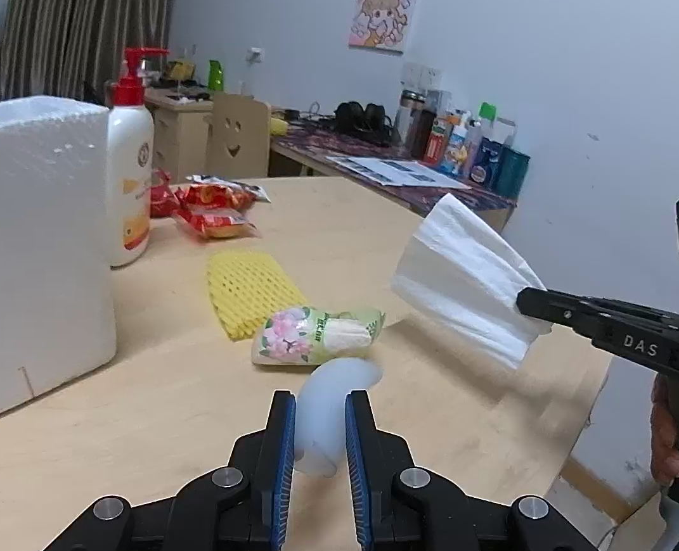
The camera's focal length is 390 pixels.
- distance from the spot at pixel (x=456, y=420) to the spot at pixel (x=329, y=301) (cm): 15.6
- camera-to-lotion pump bottle distance (cm): 29.0
- range delta the spot at pixel (x=296, y=220) minus the spot at pixel (x=484, y=496) (cm): 31.1
- lens-to-flowered tissue packet distance (cm): 25.0
- wooden table pixel: (x=61, y=482)
